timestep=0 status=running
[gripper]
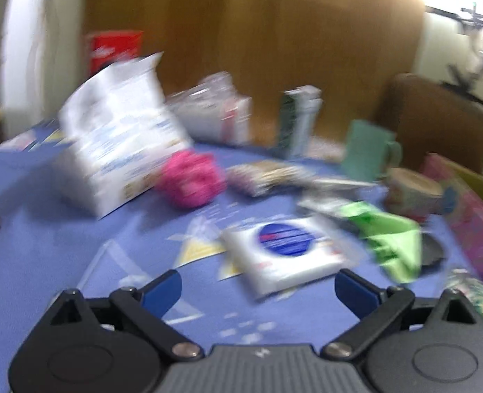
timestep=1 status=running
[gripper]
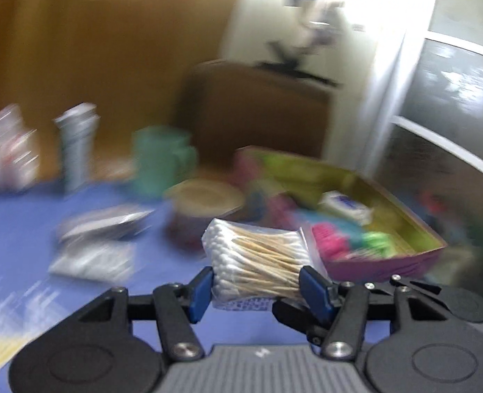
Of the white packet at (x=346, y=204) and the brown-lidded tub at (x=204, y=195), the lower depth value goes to the brown-lidded tub.
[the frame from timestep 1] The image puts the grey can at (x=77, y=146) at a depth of 310 mm.
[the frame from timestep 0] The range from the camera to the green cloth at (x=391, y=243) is 232 mm.
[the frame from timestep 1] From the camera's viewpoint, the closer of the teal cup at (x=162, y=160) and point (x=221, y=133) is the teal cup at (x=162, y=160).
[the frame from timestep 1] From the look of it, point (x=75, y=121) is 295 mm from the camera.
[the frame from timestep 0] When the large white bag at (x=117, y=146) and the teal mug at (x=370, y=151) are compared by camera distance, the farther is the teal mug.
